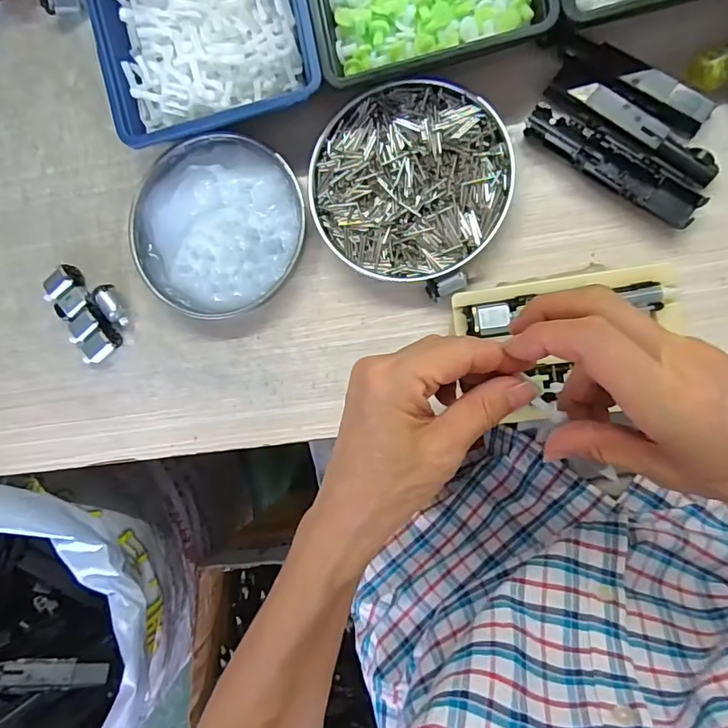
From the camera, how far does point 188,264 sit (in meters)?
0.374

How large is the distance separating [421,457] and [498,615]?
6.38 inches

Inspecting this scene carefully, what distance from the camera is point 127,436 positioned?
404 millimetres

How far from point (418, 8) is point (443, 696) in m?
0.410

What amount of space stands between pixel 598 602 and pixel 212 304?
338mm

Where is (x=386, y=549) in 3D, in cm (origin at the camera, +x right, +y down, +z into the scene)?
(2.1, 17.2, 47.2)

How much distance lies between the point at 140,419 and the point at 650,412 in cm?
35.1

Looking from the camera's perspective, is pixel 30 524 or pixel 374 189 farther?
pixel 30 524

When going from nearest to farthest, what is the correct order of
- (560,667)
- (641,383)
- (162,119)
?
(641,383) → (560,667) → (162,119)

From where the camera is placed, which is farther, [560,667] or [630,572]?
[630,572]

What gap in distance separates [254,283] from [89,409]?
0.173m

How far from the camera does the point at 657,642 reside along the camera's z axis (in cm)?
32.4

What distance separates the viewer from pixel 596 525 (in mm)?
374

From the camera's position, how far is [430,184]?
345 mm

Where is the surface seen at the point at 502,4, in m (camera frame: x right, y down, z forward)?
(0.086, -0.223, 0.315)

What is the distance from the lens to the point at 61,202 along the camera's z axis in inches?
16.45

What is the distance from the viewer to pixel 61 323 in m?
0.399

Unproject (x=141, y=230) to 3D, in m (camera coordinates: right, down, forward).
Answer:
(-0.169, -0.101, 0.387)

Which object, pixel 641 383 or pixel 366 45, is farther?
pixel 366 45

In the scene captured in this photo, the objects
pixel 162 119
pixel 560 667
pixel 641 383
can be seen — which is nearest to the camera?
pixel 641 383

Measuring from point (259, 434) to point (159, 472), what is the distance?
33.5 centimetres

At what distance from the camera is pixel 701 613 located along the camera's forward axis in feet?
1.139

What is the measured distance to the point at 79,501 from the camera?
0.480 metres
